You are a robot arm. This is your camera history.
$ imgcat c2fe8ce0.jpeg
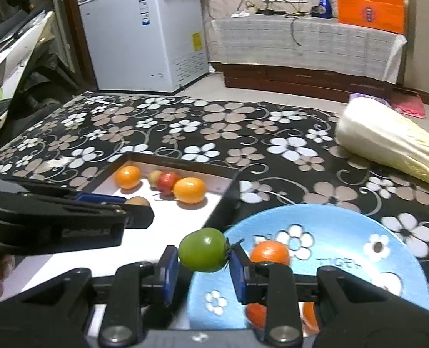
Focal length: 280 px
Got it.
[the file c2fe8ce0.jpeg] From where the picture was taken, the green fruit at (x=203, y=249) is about 13.1 centimeters away.
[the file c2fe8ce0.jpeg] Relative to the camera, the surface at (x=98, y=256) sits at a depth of 29.0 centimeters.
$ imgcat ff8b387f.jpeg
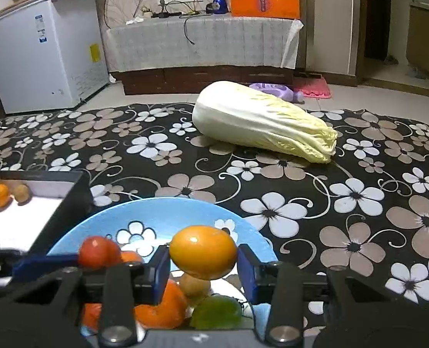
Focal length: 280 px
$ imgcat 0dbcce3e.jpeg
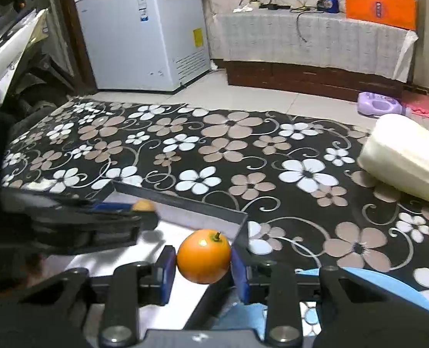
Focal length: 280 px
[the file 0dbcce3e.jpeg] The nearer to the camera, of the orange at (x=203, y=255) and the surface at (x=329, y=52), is the orange at (x=203, y=255).
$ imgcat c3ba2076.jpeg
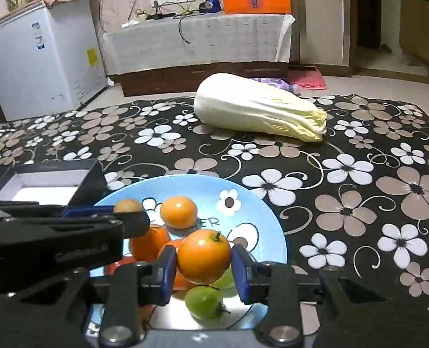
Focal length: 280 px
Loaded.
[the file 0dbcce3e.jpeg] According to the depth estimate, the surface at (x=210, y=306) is 20.8 centimeters from the camera.
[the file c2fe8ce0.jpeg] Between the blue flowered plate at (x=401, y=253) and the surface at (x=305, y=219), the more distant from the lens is the surface at (x=305, y=219).
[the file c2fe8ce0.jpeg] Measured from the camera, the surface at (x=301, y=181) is 36.6 centimeters away.
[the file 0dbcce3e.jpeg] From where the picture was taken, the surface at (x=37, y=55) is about 105.8 centimeters away.
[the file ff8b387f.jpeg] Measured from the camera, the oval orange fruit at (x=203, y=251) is 12.9 centimeters away.
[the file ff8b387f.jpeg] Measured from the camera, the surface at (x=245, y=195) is 32.3 centimeters away.
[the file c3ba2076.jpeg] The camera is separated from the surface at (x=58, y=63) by 159.8 centimeters.
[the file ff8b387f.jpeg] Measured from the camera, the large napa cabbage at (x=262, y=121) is 35.9 centimeters away.
